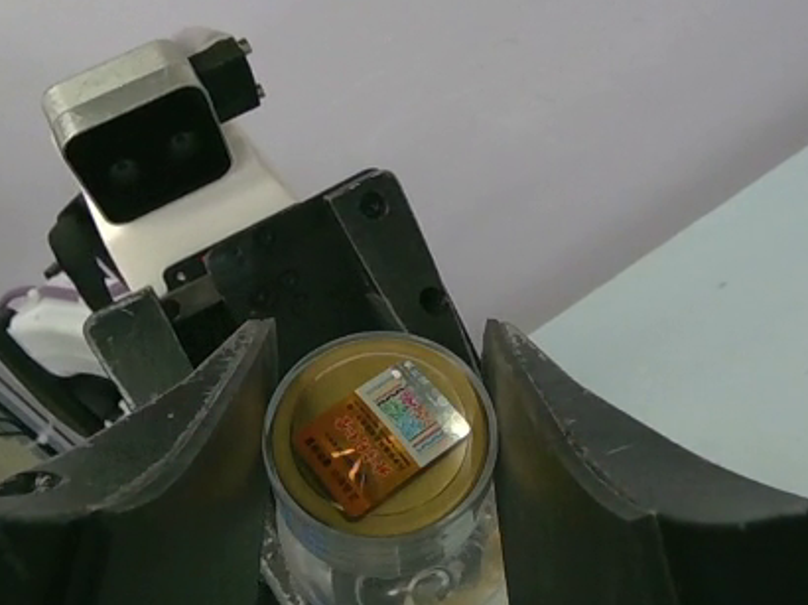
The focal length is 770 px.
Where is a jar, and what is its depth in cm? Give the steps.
Pixel: (406, 576)
Edge pixels: (279, 516), (493, 500)
Size in pixels = √((493 − 279)² + (516 − 500)²) = 215 px
Real size ≈ 3.6 cm
Distance = focal length × real size / size in pixels = 770 × 3.6 / 215 = 12.9 cm
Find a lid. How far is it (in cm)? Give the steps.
Pixel: (341, 365)
Edge pixels: (379, 334), (379, 535)
Size in pixels = 535 − 334 = 201 px
Real size ≈ 3.5 cm
Distance = focal length × real size / size in pixels = 770 × 3.5 / 201 = 13.4 cm
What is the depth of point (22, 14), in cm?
64.3
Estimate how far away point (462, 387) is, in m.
0.134
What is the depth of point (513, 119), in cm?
80.8
